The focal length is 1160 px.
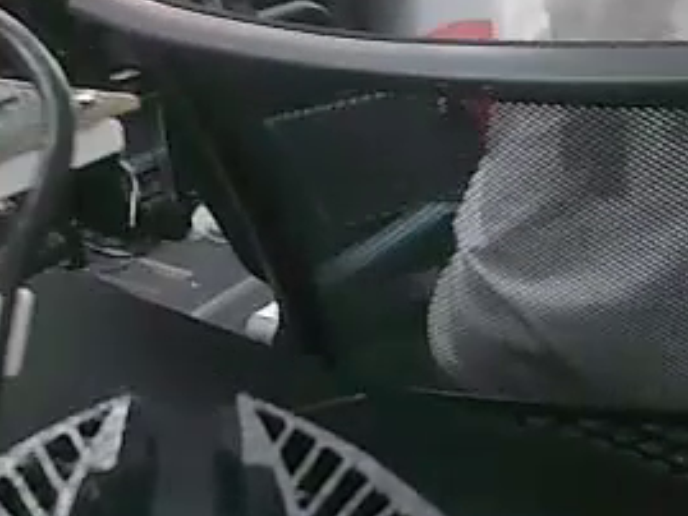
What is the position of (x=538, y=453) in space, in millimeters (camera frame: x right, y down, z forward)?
(88, 89, 531)

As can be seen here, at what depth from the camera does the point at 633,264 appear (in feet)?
2.05

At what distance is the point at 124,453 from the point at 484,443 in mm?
435

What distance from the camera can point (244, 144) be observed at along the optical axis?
681 mm

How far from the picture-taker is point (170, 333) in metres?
0.68

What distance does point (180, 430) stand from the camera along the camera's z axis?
59.0 cm

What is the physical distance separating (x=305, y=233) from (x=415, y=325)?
0.344 feet

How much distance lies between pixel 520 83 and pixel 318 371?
0.19 meters

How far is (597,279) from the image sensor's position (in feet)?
2.10

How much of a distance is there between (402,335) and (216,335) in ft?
0.47

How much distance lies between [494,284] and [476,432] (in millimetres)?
152

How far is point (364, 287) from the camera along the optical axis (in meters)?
0.73

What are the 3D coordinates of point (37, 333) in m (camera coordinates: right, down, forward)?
(-0.190, 0.047, 0.708)

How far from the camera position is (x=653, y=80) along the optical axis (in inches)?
19.65

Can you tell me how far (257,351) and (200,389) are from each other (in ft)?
0.14

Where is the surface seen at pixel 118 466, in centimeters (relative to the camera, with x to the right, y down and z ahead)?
(-2.3, 2.2, 11.9)

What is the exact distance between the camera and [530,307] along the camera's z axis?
2.203 ft

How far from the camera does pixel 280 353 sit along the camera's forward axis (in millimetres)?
643
